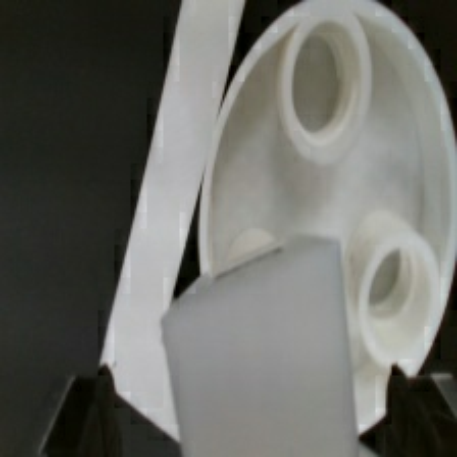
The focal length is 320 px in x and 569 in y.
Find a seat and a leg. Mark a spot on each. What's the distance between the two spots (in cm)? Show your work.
Seat: at (256, 154), depth ≈ 14.4 cm
Leg: at (276, 347), depth ≈ 6.4 cm
Offset across the image ≈ 3.2 cm
Depth offset = 14.4 - 6.4 = 8.0 cm
Total distance = sqrt(offset across the image^2 + depth offset^2) = sqrt(3.2^2 + 8.0^2) = 8.6 cm
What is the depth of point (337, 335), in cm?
6.4
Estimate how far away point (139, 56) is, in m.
0.14
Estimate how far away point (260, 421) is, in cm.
6.6
